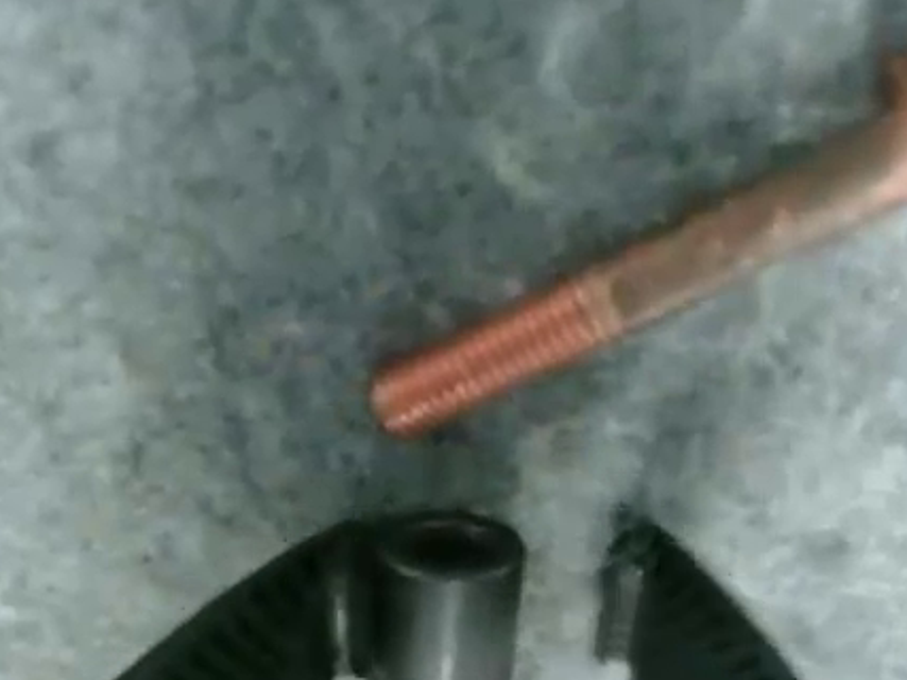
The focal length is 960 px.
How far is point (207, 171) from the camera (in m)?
0.10
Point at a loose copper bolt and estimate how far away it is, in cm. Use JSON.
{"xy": [697, 247], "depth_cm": 10.3}
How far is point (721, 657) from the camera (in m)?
0.10
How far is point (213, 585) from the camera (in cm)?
11.8
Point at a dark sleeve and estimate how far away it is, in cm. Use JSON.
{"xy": [434, 670], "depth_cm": 10.5}
